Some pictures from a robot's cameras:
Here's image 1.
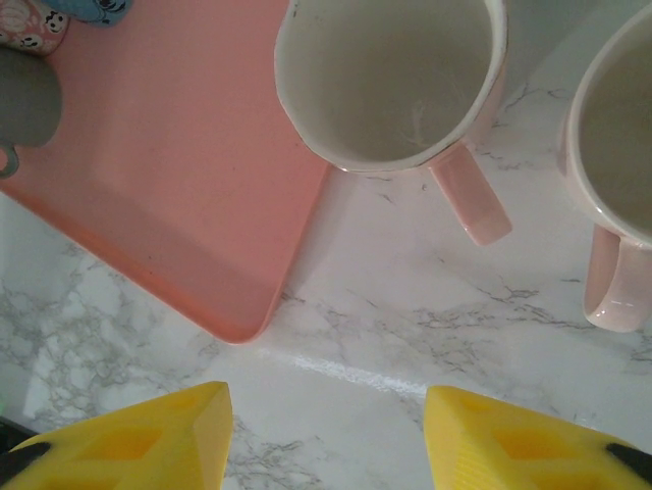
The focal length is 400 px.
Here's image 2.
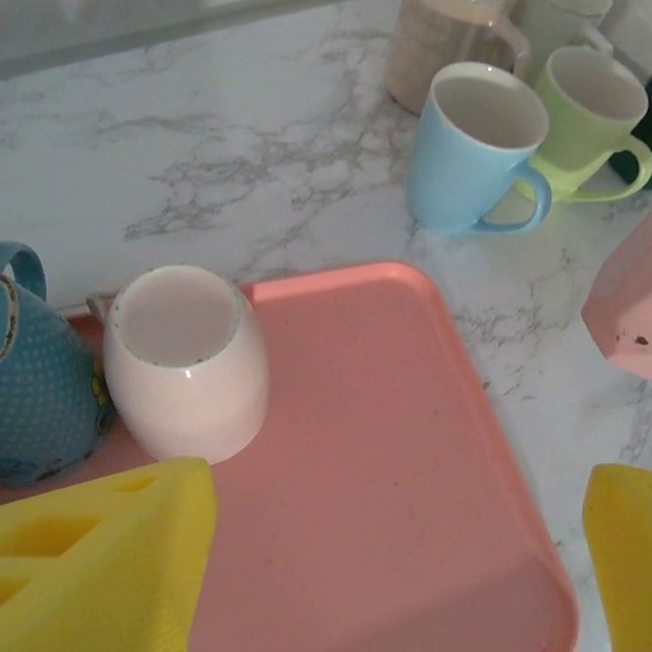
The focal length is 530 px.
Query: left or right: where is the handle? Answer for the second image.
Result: left
